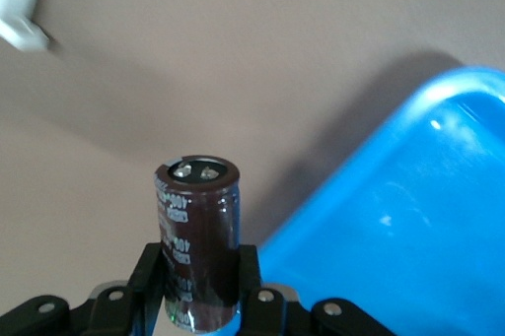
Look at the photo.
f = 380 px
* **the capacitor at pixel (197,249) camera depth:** 13.2 cm
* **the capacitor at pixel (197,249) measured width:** 2.8 cm
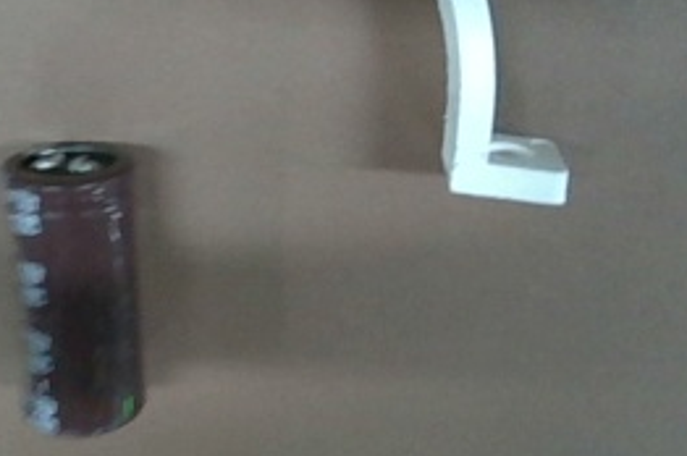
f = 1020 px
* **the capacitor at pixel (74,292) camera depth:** 21.8 cm
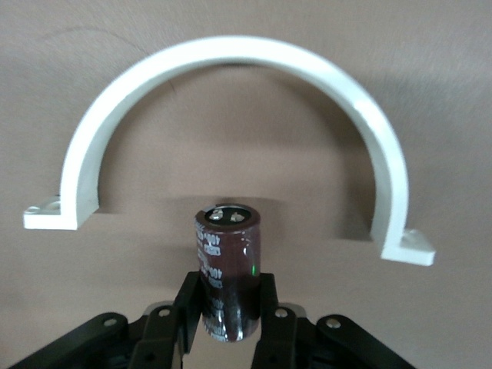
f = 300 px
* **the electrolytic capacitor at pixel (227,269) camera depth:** 13.0 cm
